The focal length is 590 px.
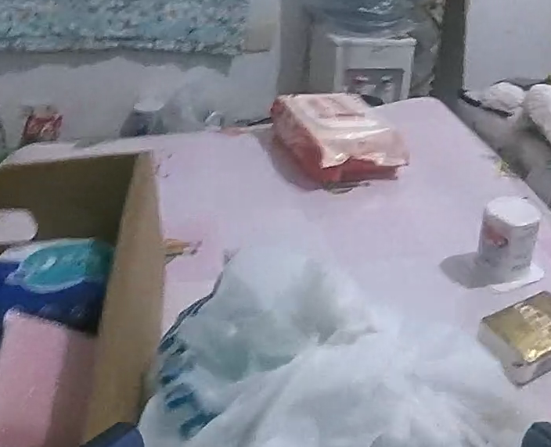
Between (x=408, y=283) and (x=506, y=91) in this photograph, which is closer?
(x=408, y=283)

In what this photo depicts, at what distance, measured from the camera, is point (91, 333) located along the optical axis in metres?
0.386

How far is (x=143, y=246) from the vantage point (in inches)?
14.15

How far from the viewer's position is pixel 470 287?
46.8cm

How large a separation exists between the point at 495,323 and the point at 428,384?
0.585 ft

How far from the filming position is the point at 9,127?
175.7 cm

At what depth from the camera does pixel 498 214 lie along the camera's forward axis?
1.502ft

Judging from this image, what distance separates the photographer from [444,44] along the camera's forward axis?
5.798ft

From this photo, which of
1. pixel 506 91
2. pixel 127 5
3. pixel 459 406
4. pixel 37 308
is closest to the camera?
pixel 459 406

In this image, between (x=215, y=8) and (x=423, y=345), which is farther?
(x=215, y=8)

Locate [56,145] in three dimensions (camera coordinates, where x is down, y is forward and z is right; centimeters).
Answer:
(-11.0, 75.2, -29.6)

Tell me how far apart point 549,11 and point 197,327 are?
2051 mm

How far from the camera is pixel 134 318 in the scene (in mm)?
309

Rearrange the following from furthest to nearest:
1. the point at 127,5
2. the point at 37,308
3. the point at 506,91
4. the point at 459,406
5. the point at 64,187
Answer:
the point at 127,5 > the point at 506,91 > the point at 64,187 > the point at 37,308 > the point at 459,406

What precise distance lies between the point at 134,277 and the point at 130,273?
0.013 meters

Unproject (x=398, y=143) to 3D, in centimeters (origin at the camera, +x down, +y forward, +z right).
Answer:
(-8.9, 62.7, 13.3)

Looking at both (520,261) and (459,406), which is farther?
(520,261)

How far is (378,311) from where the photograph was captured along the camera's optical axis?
10.48 inches

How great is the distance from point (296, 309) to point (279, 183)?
0.369 meters

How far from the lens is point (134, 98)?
1.818 m

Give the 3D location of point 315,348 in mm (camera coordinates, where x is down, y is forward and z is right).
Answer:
(52, 240, 17)

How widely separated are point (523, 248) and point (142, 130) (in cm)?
152.1

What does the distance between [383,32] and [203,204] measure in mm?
1249
